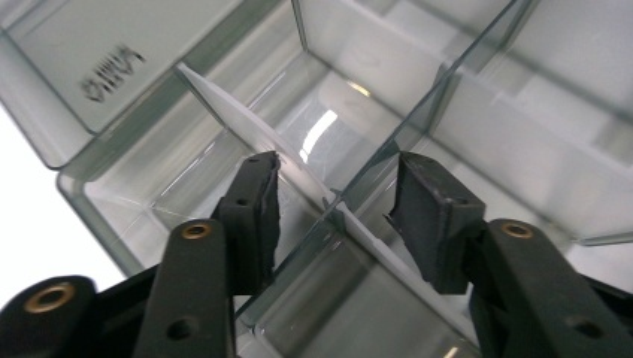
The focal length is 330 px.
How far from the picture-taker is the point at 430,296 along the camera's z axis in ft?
0.337

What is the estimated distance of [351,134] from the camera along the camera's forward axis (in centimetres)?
12.8

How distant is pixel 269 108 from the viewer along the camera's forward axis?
0.136 meters

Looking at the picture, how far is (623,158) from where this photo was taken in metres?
0.113

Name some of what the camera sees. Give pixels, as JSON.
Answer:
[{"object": "thin clear divider", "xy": [247, 123]}]

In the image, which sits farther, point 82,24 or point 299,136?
point 82,24

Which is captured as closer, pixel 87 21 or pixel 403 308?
pixel 403 308

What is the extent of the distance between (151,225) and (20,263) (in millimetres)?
58

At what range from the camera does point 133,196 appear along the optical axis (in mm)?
131

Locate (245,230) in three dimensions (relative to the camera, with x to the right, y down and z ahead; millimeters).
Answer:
(-16, 11, 72)

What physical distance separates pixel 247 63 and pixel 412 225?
0.102 metres

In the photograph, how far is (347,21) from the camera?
113 mm

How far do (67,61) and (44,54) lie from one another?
0.049 feet

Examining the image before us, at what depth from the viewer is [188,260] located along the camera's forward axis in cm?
6.0

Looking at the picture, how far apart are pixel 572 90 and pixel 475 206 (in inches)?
3.51

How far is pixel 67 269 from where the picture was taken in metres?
0.127

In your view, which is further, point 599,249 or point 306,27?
point 306,27

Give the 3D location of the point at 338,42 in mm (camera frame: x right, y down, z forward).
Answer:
(8, -53, 124)
